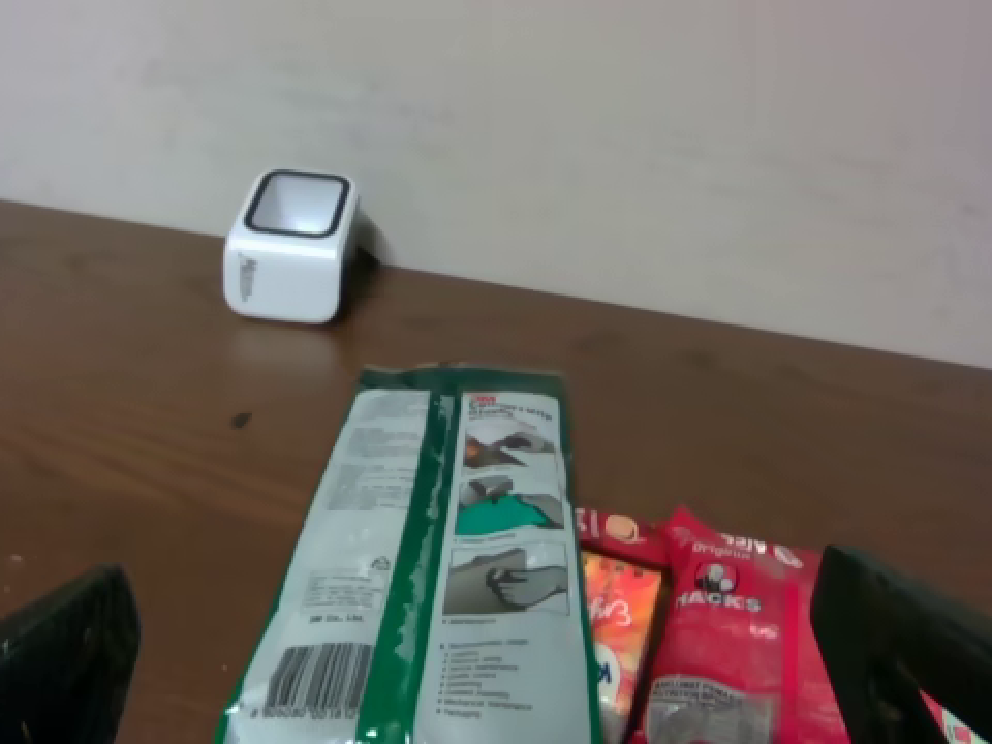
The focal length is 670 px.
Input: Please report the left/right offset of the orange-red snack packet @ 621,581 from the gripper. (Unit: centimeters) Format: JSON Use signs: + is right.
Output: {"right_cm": 6.8}
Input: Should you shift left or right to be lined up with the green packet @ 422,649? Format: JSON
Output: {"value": "left"}
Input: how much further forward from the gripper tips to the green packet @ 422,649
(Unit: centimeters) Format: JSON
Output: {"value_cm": 11.5}
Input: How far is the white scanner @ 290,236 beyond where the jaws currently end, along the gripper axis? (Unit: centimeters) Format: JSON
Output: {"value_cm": 42.4}
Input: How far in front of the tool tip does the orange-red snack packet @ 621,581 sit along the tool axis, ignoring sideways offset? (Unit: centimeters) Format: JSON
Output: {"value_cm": 15.2}
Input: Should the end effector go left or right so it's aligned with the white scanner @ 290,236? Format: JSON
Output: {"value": "left"}
